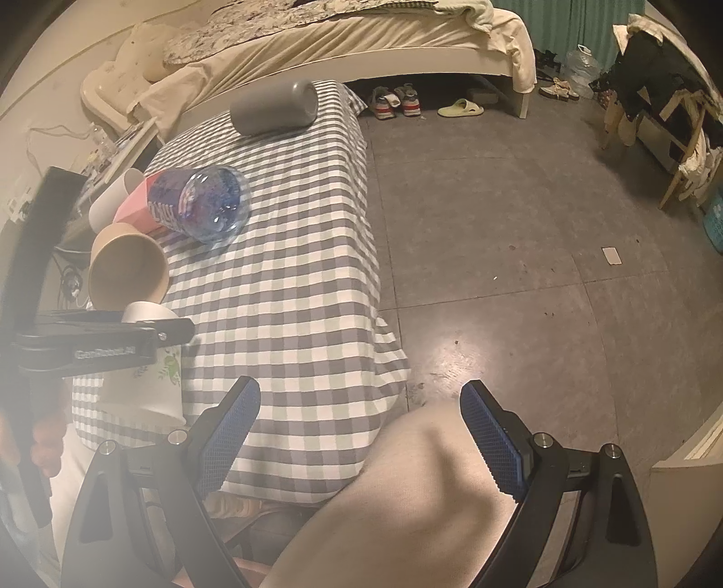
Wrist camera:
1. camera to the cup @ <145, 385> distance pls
~13.1 cm
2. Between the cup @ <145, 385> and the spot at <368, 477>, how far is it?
~14.9 cm
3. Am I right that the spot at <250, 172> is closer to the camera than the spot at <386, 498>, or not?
no
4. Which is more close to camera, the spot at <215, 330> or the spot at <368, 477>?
the spot at <368, 477>
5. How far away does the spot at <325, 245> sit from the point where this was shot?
~20.9 cm
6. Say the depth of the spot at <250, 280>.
~20.9 cm
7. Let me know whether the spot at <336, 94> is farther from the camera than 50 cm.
no
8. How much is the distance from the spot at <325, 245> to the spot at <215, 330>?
~11.0 cm
